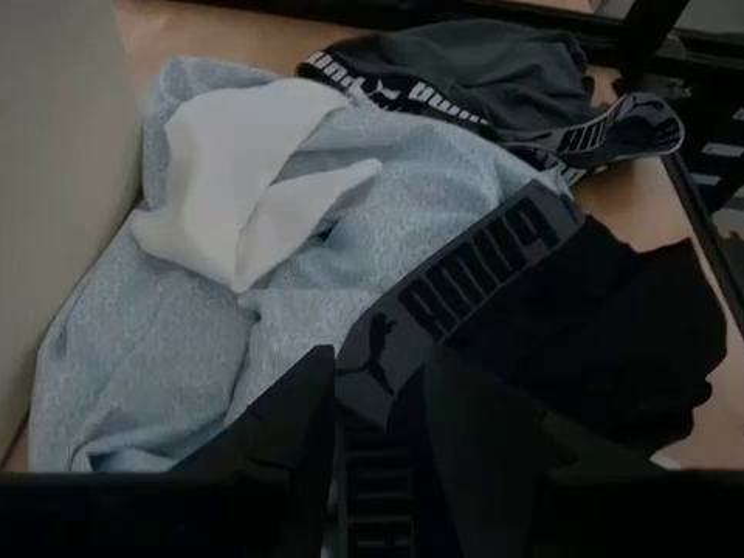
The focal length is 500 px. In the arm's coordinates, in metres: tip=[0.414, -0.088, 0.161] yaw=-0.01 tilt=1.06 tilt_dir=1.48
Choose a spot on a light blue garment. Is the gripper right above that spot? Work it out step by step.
Light blue garment: at (180, 324)
Spot straight below the gripper: (318, 535)
Offset right in the picture ~ -0.075 m
Offset up in the picture ~ 0.096 m
Picture right, in the arm's axes = (cos(yaw), sin(yaw)) = (cos(-0.01), sin(-0.01)) = (1.000, -0.010)
Picture up, in the arm's axes = (-sin(yaw), cos(yaw)) = (0.010, 1.000)
Move = offset right * picture right + offset up * picture up = -0.075 * (1.000, -0.010) + 0.096 * (0.010, 1.000) = (-0.074, 0.097) m
Target = tip + move = (0.414, -0.088) + (-0.074, 0.097) = (0.340, 0.009) m
Distance to move = sqrt((-0.074)**2 + 0.097**2) = 0.122 m
Lined up (within 0.02 m)? 0.122 >= 0.02, so no
